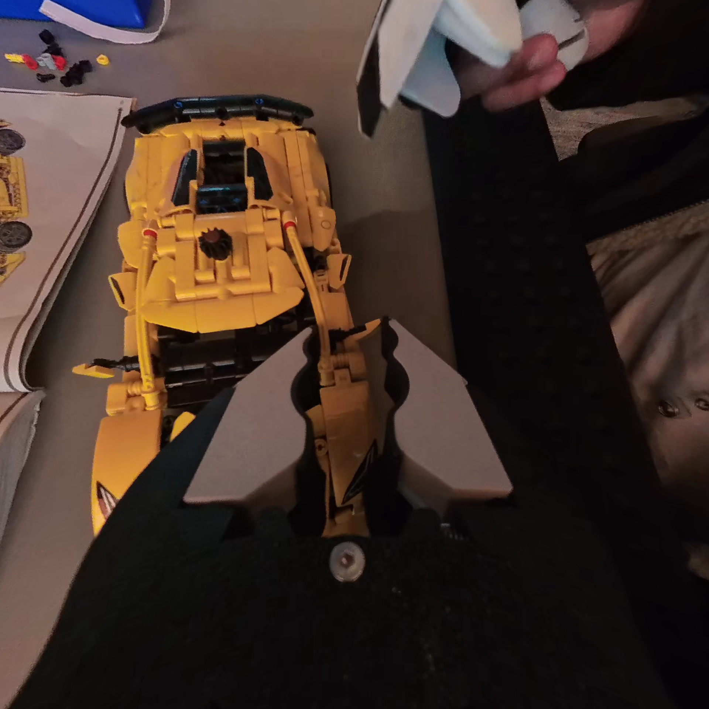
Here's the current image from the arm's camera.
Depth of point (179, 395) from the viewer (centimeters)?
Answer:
About 13.9 centimeters
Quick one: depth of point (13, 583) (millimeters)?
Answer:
About 149 millimeters
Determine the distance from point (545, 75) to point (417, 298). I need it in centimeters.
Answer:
About 14.1 centimeters
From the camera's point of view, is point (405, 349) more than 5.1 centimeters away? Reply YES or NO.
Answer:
YES
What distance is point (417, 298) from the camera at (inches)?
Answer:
About 8.7 inches
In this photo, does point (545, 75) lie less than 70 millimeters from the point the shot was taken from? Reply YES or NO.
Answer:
NO
